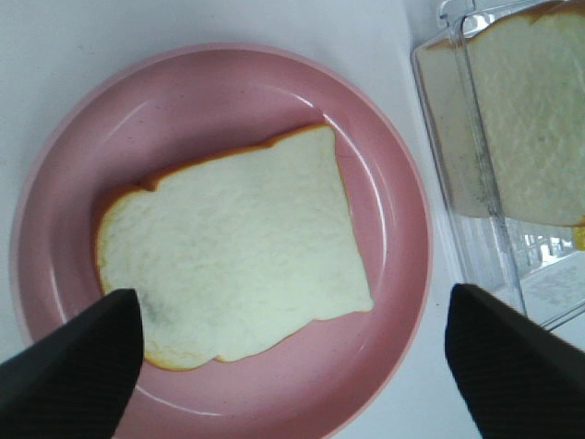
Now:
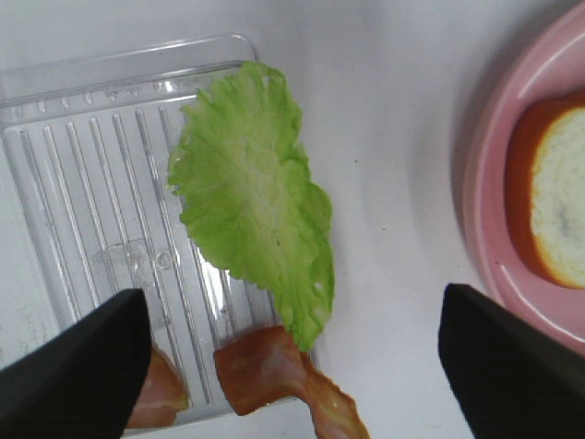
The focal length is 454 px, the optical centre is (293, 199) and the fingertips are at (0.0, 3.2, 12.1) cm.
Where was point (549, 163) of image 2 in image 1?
[114, 254]
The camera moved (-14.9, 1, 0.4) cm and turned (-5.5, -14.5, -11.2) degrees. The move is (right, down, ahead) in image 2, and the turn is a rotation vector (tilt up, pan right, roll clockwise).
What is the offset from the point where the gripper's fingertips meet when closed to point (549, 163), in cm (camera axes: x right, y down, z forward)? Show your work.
Match in image 1: (114, 254)
Lens distortion: small
Corrected for the turn = (114, 254) rotated by (5.5, 14.5, 11.2) degrees = (234, 186)
Shift in x = 234 - 549 = -315 px
Pixels from centre = 234 - 293 = -59 px
Depth = (focal length * move right - pixels from centre * move ahead) / shift = (454 * (-14.9) - (-59) * 0.4) / (-315) = (-6764.6 - (-23.6)) / (-315) = -6741 / (-315) = 21.4 cm
Right of the camera ~ 11.9 cm
Down from the camera ~ -1.7 cm
From the fingertips = (right, down, depth) - fingertips = (11.9, -1.7, 21.4) - (0.0, 3.2, 12.1) = (11.9, -4.9, 9.3) cm
Between the fingers? no
